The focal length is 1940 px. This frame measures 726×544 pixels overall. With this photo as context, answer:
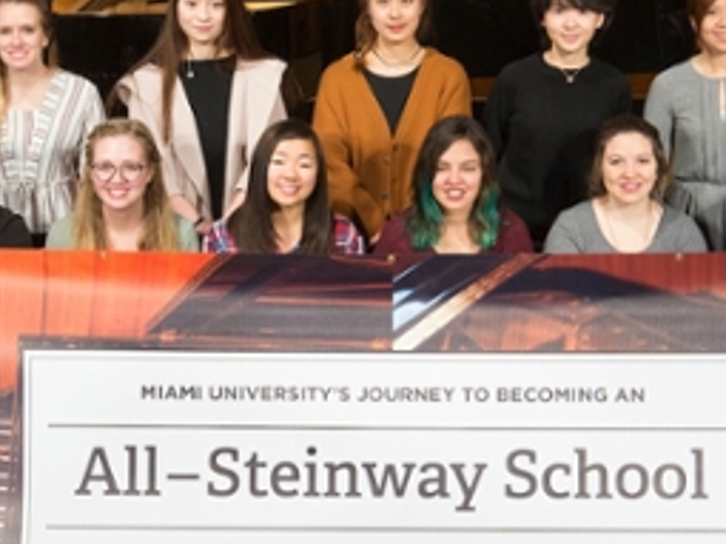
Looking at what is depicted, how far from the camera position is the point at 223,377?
3.88m

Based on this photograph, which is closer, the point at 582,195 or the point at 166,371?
the point at 166,371

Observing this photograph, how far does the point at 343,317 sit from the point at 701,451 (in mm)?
764

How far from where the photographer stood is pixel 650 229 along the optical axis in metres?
4.27

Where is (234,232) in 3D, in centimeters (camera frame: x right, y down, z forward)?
(-28, -9, 424)

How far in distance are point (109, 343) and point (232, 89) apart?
3.54ft

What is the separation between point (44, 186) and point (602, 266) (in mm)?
1541

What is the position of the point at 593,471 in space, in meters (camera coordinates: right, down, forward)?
(0.46, 0.40, 3.84)

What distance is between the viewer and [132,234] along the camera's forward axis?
13.9 ft

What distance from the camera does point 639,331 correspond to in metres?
3.86

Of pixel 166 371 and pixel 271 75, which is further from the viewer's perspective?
pixel 271 75

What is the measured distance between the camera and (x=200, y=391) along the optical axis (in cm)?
388

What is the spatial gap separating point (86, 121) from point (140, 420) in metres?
1.14

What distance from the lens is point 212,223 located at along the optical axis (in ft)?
15.7

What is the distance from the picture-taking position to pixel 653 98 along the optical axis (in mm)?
4719

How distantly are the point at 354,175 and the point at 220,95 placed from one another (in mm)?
389

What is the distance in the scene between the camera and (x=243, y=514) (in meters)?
3.89

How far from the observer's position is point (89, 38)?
213 inches

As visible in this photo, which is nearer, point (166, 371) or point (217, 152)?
point (166, 371)

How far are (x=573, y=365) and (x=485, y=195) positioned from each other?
581mm

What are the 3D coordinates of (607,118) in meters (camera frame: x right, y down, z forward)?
(0.60, -0.38, 4.74)
